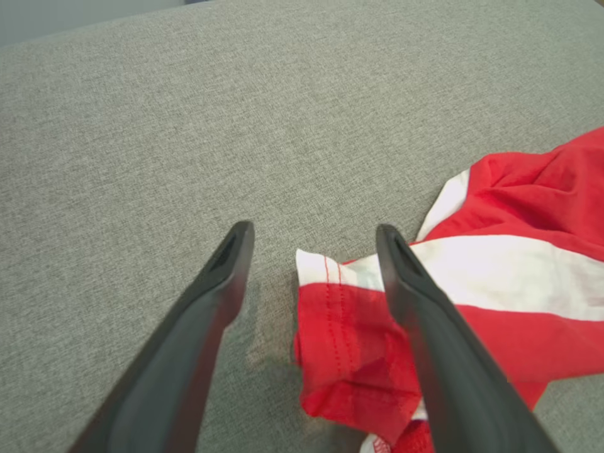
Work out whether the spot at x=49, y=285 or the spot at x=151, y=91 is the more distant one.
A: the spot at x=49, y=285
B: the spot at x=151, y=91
B
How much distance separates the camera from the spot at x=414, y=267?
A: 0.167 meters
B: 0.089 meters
B
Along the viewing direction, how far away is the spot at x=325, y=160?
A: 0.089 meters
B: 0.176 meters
B
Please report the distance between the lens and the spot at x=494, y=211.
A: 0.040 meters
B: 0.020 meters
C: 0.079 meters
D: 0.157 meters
D
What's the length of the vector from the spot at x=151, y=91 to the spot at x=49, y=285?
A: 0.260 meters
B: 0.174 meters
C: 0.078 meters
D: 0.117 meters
D
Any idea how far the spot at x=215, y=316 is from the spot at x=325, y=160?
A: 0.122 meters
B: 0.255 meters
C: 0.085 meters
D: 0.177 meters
A
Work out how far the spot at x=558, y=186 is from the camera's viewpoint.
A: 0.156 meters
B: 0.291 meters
A
